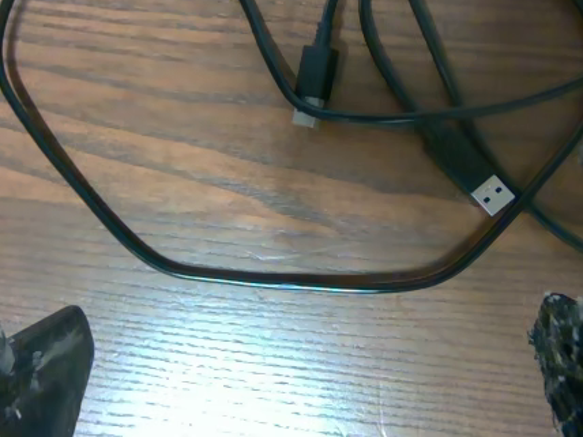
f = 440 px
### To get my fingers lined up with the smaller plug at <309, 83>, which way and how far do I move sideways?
Right: 0.3 cm

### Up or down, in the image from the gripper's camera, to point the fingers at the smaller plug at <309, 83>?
Up

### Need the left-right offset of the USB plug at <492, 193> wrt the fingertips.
Right: 7.7 cm

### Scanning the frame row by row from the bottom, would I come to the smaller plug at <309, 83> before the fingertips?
No

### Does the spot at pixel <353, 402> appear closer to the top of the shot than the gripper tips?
No

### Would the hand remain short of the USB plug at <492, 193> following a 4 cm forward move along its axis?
Yes

